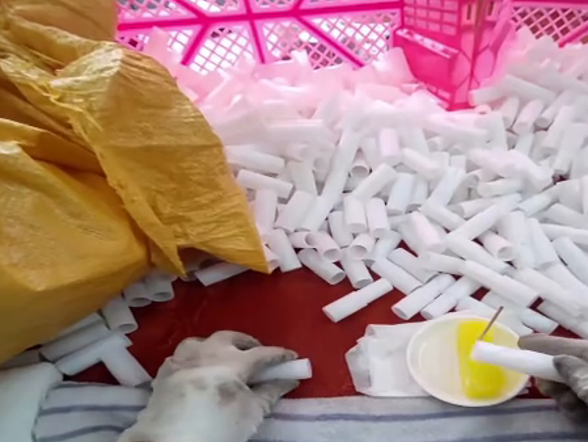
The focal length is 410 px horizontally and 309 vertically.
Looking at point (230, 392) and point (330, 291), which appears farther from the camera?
point (330, 291)

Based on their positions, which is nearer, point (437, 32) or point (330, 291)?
point (330, 291)

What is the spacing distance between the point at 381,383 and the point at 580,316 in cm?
19.2

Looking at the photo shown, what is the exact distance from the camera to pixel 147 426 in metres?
0.249

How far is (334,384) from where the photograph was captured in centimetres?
32.2

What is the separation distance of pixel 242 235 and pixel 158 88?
0.480 feet

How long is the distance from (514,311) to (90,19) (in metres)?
0.467

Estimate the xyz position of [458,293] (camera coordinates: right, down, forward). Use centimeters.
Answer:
(15.4, 9.0, 35.7)

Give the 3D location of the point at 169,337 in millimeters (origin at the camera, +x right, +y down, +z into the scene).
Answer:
(-115, 148, 394)

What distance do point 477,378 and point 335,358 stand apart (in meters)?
0.124

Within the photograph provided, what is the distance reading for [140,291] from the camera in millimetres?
424

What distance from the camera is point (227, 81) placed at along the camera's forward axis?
0.610 meters

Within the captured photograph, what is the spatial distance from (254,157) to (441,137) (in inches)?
8.32

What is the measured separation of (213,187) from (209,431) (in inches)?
8.93

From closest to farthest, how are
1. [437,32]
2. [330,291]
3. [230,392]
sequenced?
[230,392] < [330,291] < [437,32]

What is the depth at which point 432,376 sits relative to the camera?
11.61 inches

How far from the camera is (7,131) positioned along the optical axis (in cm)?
28.3

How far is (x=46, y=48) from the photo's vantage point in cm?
35.6

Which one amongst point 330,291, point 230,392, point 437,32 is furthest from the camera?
point 437,32

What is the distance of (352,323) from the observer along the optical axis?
36.8 cm

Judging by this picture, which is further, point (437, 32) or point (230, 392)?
point (437, 32)

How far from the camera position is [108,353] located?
375mm

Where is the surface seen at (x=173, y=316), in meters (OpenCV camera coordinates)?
(-0.115, 0.126, 0.411)
